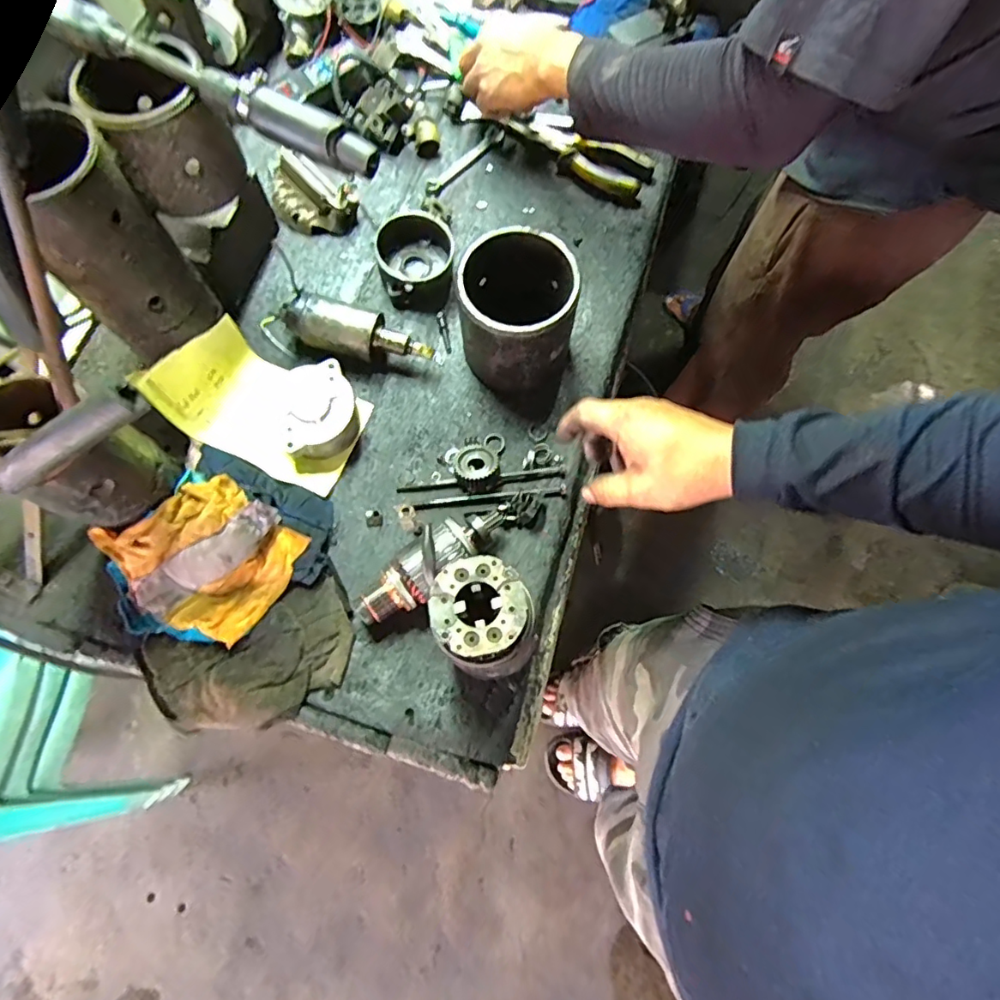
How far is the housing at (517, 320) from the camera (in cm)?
54.8
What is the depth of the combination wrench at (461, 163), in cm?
66.0
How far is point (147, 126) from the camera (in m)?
0.37
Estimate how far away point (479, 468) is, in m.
0.53
